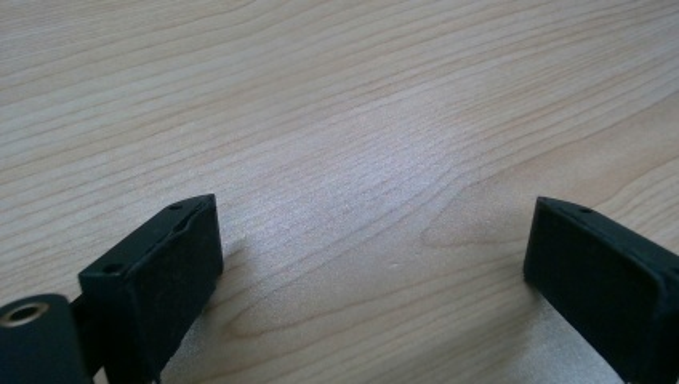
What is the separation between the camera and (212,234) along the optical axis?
0.275 feet

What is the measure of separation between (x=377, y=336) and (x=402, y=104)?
0.08 m

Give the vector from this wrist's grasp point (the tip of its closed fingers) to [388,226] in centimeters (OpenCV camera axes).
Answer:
(0.5, 0.3, -0.8)

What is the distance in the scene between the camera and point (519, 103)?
0.13 meters

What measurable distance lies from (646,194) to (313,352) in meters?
0.12

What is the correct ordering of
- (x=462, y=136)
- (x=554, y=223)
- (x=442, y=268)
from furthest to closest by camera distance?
(x=462, y=136)
(x=442, y=268)
(x=554, y=223)

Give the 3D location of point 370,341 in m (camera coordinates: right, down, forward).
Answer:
(0.008, 0.039, 0.091)

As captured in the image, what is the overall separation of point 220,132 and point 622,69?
6.18 inches

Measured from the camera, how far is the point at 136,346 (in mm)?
59

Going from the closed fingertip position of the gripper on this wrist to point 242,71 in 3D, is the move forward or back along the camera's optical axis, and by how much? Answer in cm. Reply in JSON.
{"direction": "forward", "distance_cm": 2.2}

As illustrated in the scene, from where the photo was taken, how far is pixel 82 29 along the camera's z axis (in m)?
0.15

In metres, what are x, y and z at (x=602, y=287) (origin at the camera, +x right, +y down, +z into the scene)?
(0.052, 0.019, 0.068)

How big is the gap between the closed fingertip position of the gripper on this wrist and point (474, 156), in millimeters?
41

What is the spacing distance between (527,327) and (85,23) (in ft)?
0.66

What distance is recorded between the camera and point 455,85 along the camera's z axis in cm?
13.2

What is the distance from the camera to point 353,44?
143mm

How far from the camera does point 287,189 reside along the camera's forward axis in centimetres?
11.2

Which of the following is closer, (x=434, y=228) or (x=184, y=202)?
(x=184, y=202)

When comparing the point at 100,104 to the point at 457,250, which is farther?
the point at 100,104

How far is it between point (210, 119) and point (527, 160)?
0.365 feet

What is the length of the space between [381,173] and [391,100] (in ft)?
0.10

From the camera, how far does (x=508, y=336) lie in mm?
92

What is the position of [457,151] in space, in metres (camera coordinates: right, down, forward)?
(0.040, -0.014, 0.118)

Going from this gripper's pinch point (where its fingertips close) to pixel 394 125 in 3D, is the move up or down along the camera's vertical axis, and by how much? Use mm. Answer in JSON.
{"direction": "up", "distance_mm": 31}

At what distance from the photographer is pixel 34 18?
149 mm

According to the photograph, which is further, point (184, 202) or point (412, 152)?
point (412, 152)

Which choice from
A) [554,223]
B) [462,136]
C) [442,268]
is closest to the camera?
[554,223]
